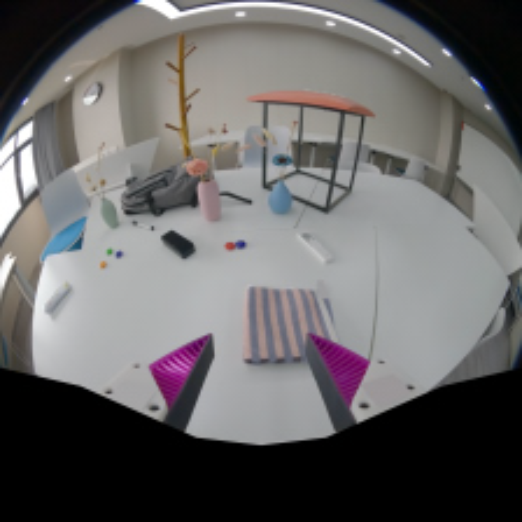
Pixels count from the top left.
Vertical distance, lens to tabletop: 40.3cm
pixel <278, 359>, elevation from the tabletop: 1.6cm
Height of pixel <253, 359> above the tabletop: 2.3cm
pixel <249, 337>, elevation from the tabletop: 2.5cm
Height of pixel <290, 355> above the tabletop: 1.7cm
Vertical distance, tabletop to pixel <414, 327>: 0.0cm
